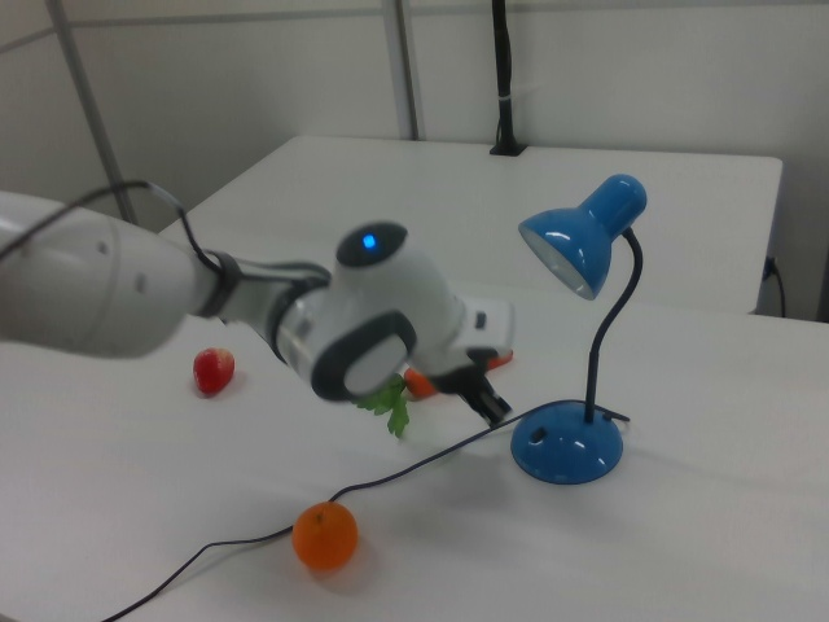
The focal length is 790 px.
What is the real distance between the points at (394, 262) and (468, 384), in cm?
20.7
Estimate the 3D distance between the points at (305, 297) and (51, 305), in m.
0.274
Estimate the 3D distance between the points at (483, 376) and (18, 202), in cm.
50.5
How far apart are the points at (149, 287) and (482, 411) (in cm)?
47.3
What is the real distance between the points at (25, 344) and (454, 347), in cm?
39.8
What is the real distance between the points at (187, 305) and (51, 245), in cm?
11.7
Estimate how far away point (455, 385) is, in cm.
86.0
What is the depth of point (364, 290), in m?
0.723
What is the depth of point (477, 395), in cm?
88.0
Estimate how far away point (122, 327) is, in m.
0.573
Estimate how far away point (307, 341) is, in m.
0.737
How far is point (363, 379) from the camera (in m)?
0.743
